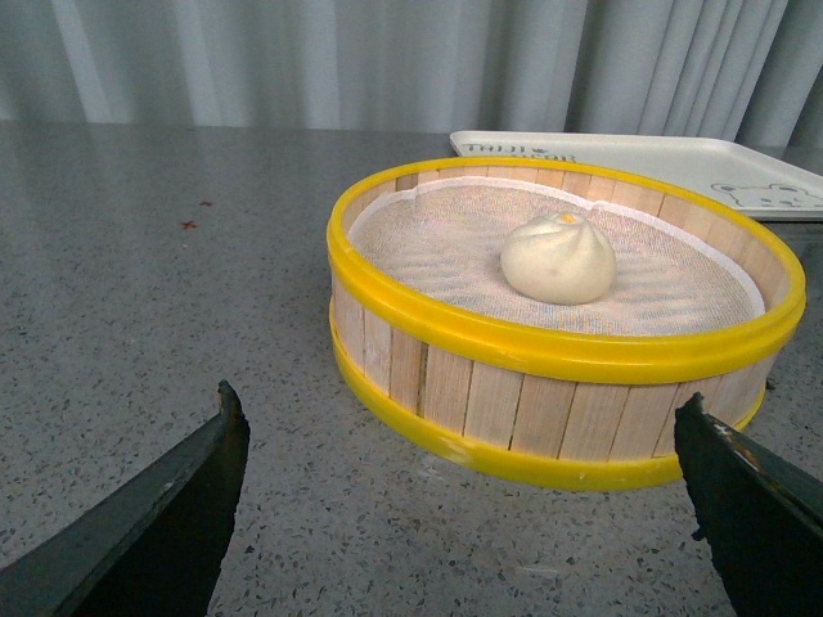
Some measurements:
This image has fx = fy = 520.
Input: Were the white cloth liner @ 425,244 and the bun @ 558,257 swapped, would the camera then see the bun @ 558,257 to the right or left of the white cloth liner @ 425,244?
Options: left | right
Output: left
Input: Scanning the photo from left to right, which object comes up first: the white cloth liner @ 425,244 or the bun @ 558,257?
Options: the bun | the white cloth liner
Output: the white cloth liner
